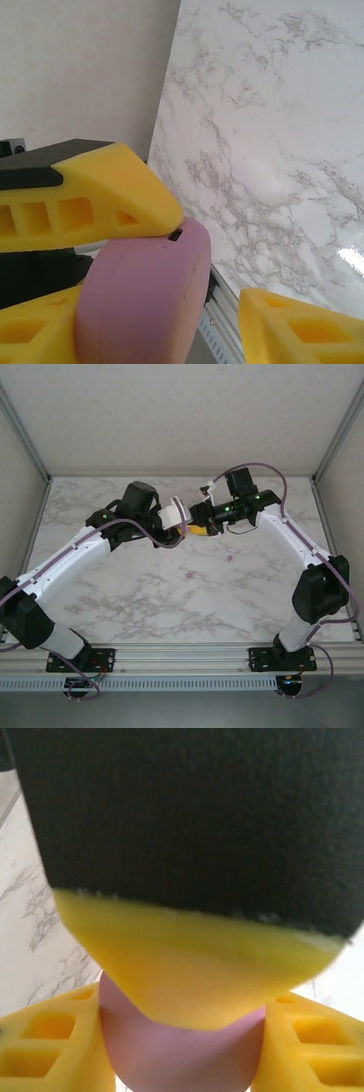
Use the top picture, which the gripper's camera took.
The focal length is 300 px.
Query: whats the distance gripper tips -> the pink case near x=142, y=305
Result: 0.024 m
